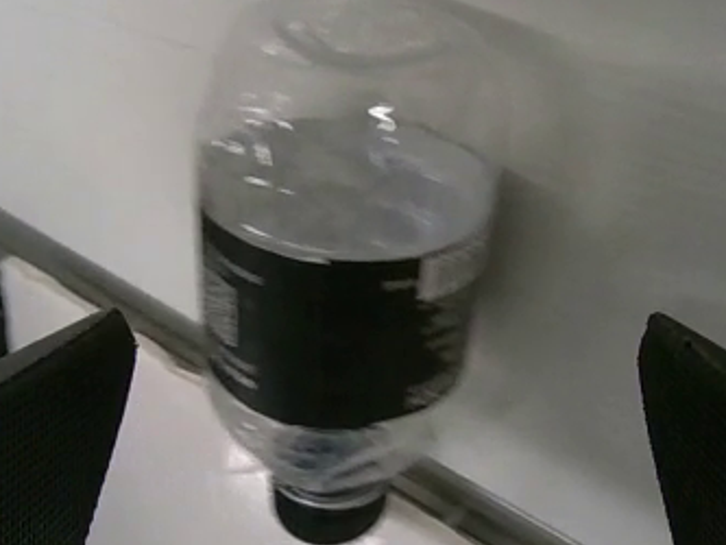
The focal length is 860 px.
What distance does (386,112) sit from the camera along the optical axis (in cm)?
16.9

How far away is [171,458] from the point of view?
0.319m

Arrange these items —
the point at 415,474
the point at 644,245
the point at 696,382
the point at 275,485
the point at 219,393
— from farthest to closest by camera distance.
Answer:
the point at 415,474 → the point at 275,485 → the point at 219,393 → the point at 644,245 → the point at 696,382

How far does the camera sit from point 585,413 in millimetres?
197

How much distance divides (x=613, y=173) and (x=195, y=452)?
0.192 meters

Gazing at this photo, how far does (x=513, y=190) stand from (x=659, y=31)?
0.048 m

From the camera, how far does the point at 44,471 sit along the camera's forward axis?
0.400 ft

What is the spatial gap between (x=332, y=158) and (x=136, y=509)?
0.236m

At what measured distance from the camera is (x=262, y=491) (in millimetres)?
287

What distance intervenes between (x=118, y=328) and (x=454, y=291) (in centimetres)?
6.5

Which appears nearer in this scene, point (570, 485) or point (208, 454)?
point (570, 485)

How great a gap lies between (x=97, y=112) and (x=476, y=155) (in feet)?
0.522

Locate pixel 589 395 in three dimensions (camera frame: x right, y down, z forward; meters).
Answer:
(0.052, 0.028, 0.194)

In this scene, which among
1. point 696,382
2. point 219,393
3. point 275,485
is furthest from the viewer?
point 275,485

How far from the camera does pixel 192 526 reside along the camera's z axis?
1.068ft

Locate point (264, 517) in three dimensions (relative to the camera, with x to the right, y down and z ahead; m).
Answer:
(-0.032, 0.082, 0.292)

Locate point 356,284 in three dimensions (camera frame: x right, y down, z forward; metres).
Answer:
(-0.001, 0.002, 0.160)

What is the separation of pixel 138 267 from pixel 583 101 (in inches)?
7.14

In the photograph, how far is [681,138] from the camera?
15.9 cm

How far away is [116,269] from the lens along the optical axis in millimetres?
311

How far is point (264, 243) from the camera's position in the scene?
161mm

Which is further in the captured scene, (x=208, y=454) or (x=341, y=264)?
(x=208, y=454)

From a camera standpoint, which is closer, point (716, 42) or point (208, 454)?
point (716, 42)
